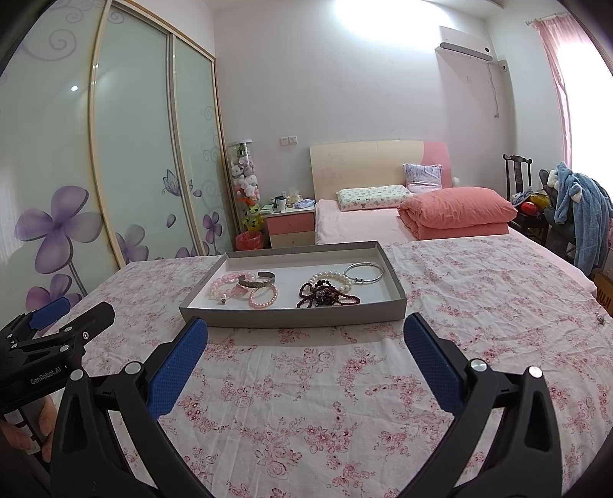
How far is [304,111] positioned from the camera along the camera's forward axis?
2062 millimetres

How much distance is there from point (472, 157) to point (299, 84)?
2056 millimetres

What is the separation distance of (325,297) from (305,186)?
211.7 cm

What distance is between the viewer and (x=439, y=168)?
6.651ft

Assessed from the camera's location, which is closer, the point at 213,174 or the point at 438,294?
the point at 438,294

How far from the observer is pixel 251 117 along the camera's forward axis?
2.099 metres

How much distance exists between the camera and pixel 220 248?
6.884 feet

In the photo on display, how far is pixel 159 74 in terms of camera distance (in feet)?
3.514

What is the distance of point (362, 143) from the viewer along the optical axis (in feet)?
6.893

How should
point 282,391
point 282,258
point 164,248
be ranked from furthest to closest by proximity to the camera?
point 164,248 > point 282,258 > point 282,391

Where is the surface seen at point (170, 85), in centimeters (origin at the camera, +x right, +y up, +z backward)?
(-99.7, 119.6, -120.4)

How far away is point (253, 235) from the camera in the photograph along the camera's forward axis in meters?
2.241

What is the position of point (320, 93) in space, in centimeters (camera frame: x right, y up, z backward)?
(13.5, 153.5, -198.0)

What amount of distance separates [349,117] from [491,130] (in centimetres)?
180.0

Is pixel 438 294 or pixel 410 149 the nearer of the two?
pixel 438 294

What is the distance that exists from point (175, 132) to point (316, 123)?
4.395 ft

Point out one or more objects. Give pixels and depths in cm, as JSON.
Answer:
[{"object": "tray", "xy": [291, 318], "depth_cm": 29.4}]

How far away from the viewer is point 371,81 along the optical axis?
189.1 cm
